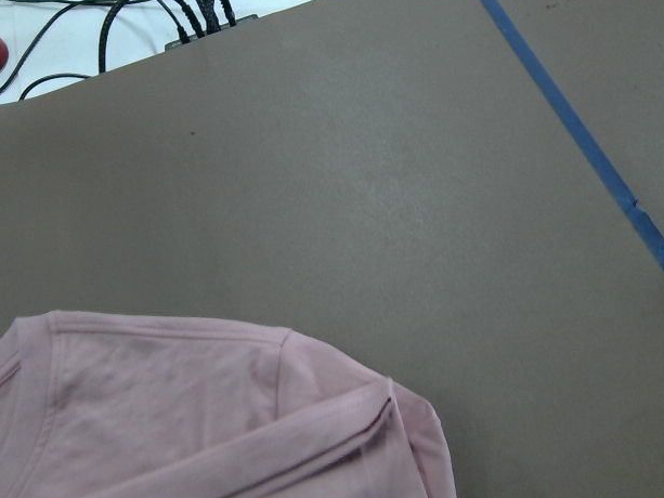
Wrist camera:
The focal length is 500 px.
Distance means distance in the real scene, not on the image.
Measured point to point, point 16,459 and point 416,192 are 0.25 metres apart.
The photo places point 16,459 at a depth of 0.25 metres.
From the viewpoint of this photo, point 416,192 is 0.29 metres away.
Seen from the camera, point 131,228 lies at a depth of 0.30 metres.
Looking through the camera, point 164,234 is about 0.29 metres away.
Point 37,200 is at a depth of 0.31 metres.
